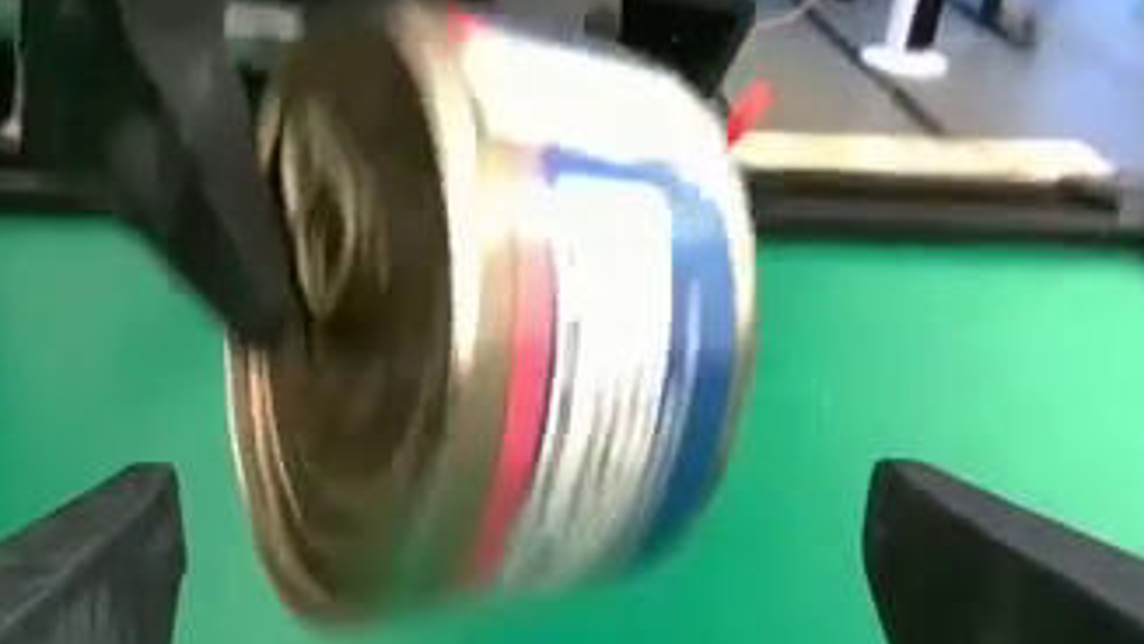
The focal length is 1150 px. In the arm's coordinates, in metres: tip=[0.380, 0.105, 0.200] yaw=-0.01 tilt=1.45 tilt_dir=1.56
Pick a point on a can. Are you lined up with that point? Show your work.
Can: at (484, 306)
Spot straight below the gripper: below the picture
Offset right in the picture: about -0.006 m
Offset up in the picture: about 0.024 m
Picture right, in the arm's axes = (cos(yaw), sin(yaw)) = (cos(-0.01), sin(-0.01)) = (1.000, -0.010)
Picture up, in the arm's axes = (-sin(yaw), cos(yaw)) = (0.010, 1.000)
Move = offset right * picture right + offset up * picture up = -0.006 * (1.000, -0.010) + 0.024 * (0.010, 1.000) = (-0.006, 0.024) m
Target = tip + move = (0.380, 0.105) + (-0.006, 0.024) = (0.374, 0.129) m
Distance to move = sqrt((-0.006)^2 + 0.024^2) = 0.025 m
Lined up (within 0.02 m)? 0.025 >= 0.02, so no
